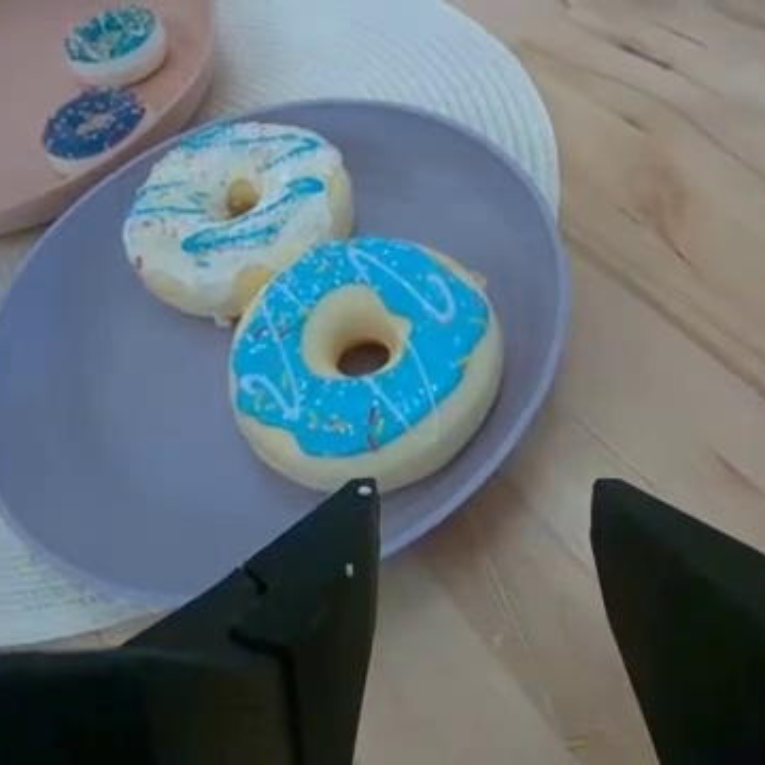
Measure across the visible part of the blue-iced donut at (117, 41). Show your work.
Physical size ≈ 4.8 cm
Opposite edges: (67, 56), (165, 38)
Apparent size = √((165 − 67)² + (56 − 38)²) = 100 px
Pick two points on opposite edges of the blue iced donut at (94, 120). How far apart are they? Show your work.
Physical size ≈ 4.4 cm
Opposite edges: (49, 155), (136, 97)
Apparent size = √((136 − 49)² + (155 − 97)²) = 105 px
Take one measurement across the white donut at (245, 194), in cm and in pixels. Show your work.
Physical size ≈ 8.0 cm
Opposite edges: (141, 278), (326, 142)
Apparent size = √((326 − 141)² + (278 − 142)²) = 230 px
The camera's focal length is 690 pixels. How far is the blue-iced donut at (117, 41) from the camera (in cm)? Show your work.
Distance from the camera = focal length × physical size ÷ apparent size = 690 × 4.8 ÷ 100 = 33.1 cm
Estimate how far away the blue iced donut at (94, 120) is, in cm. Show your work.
Distance from the camera = focal length × physical size ÷ apparent size = 690 × 4.4 ÷ 105 = 28.9 cm
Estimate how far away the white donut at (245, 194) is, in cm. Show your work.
Distance from the camera = focal length × physical size ÷ apparent size = 690 × 8.0 ÷ 230 = 24.0 cm
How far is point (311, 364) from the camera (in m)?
0.198
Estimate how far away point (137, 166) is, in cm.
27.0
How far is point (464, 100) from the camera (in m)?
0.295
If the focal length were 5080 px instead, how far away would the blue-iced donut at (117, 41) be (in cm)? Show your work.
Distance from the camera = focal length × physical size ÷ apparent size = 5080 × 4.8 ÷ 100 = 243.8 cm
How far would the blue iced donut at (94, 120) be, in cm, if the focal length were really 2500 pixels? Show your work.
Distance from the camera = focal length × physical size ÷ apparent size = 2500 × 4.4 ÷ 105 = 104.8 cm
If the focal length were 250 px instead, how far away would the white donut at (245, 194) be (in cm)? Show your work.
Distance from the camera = focal length × physical size ÷ apparent size = 250 × 8.0 ÷ 230 = 8.7 cm
